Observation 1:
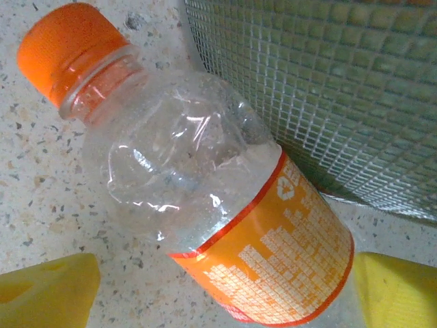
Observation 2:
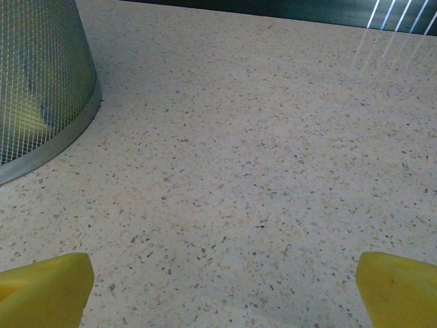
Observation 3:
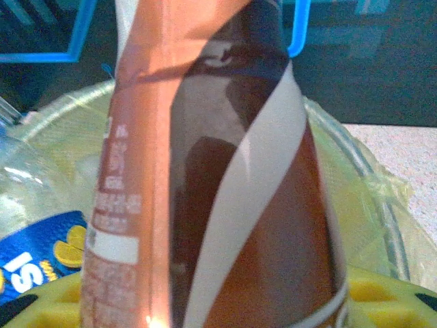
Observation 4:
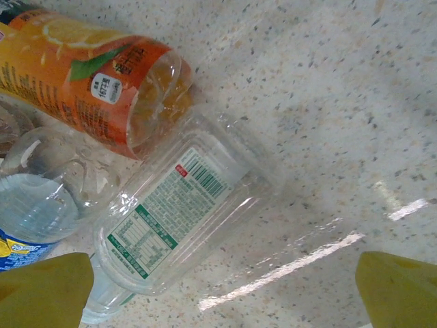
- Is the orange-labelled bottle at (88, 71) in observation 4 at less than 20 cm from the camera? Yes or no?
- Yes
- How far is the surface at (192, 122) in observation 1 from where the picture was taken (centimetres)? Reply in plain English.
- That's 7.9 cm.
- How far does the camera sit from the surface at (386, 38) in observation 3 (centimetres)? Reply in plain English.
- It's about 34.2 cm away.
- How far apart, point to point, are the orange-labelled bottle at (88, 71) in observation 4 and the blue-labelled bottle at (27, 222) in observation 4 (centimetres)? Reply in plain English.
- I get 10.1 cm.
